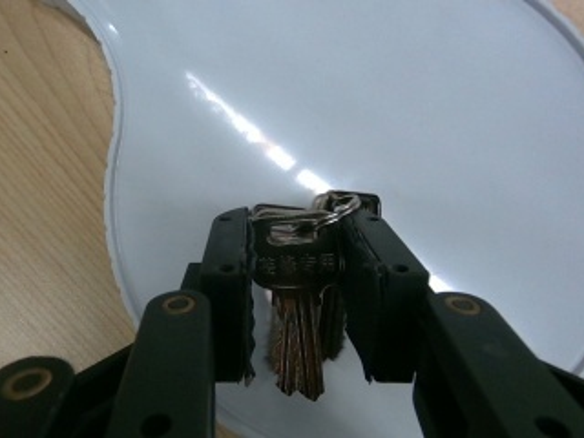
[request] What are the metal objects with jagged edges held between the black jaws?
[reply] A bunch of keys
[request] Tell me how far into the scene the white tray at (444, 119) sits, measured from the camera. Give it in centimetres. Digits only.
[reply] 13.2
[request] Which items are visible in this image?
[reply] Keys on a ring, a white tray, a wooden surface and a black gripper
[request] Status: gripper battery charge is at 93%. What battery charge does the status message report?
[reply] 93%
[request] If you measured straight from pixel (581, 238) to the white tray at (444, 119) with a ruler, what would you get, in centimetres? Digits only.
[reply] 5.7
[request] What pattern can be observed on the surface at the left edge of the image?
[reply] The surface displays a light brown wood grain.
